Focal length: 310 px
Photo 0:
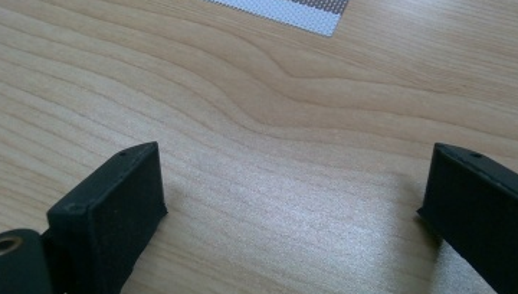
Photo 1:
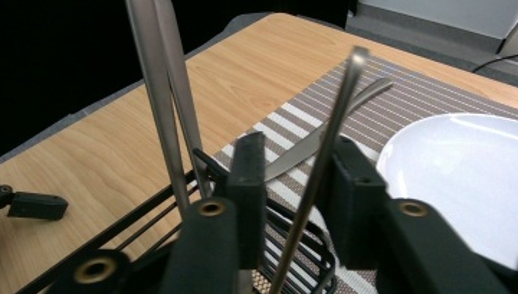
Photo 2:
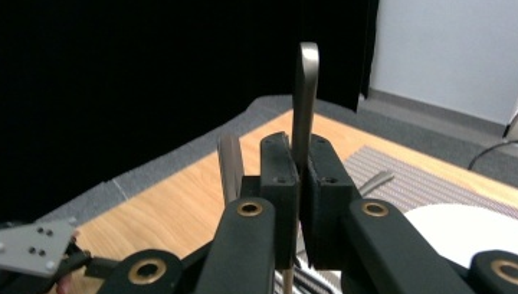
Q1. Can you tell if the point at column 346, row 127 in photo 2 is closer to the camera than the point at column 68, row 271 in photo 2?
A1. no

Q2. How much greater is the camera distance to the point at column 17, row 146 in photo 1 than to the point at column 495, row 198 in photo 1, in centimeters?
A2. 80.6 cm farther.

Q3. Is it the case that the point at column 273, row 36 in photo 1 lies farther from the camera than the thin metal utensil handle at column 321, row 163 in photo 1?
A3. yes

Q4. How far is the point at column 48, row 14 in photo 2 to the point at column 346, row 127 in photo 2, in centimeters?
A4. Around 105.7 cm.

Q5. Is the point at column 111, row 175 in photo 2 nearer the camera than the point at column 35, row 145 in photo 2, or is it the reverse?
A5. The point at column 35, row 145 in photo 2 is closer to the camera.

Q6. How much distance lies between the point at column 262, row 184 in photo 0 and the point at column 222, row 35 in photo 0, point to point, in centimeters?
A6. Estimated: 7.1 cm.

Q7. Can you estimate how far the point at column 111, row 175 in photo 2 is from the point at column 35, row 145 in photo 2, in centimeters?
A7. approx 30.9 cm

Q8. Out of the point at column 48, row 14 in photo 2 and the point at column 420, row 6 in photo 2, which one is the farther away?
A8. The point at column 420, row 6 in photo 2 lies farther out.

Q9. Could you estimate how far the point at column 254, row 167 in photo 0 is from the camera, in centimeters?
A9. It's 10.8 cm away.

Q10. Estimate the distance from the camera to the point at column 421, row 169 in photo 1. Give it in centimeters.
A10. Estimated at 27.9 cm.

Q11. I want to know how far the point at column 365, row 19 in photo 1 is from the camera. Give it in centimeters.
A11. Somewhere near 182.8 cm.

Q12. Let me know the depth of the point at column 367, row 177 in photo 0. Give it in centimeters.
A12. The point at column 367, row 177 in photo 0 sits about 10.6 cm away.

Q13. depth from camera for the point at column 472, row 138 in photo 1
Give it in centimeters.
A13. Its depth is about 29.5 cm.

